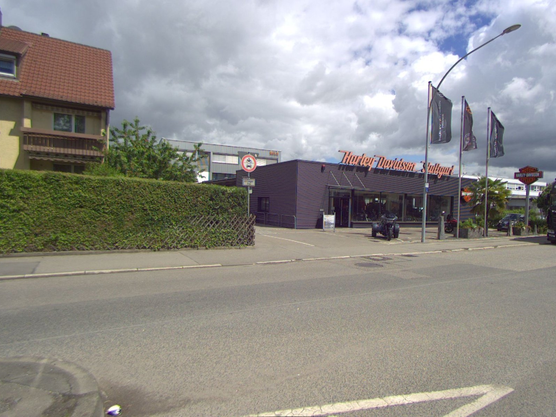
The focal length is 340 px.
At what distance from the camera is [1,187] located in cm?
834

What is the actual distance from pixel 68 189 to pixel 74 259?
6.33ft

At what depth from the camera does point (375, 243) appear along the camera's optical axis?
14000mm

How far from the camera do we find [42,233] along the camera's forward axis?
8.89 meters

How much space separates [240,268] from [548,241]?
1946cm

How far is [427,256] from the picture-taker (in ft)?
36.4

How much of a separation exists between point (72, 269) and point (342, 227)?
661 inches

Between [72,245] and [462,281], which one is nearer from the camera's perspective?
[462,281]

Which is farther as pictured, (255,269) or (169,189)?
(169,189)

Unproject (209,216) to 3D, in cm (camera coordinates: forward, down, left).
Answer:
(1105, 26, 219)

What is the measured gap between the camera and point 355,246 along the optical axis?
12904 millimetres

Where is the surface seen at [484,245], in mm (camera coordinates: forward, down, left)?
(15826, 1678, -9826)

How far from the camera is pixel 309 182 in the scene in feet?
74.8

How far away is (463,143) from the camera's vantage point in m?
20.1

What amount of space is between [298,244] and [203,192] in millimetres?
4075

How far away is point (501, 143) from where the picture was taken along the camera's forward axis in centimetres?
2211

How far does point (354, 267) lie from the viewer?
8678mm

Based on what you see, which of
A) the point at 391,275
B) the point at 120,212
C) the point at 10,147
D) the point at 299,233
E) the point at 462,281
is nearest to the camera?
the point at 462,281

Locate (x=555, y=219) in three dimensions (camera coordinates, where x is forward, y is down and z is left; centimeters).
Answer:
(1926, 59, -1617)

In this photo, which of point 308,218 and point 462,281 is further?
point 308,218

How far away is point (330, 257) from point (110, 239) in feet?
20.6

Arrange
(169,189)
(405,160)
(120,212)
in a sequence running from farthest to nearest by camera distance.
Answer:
1. (405,160)
2. (169,189)
3. (120,212)

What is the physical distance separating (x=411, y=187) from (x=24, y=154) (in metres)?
25.7
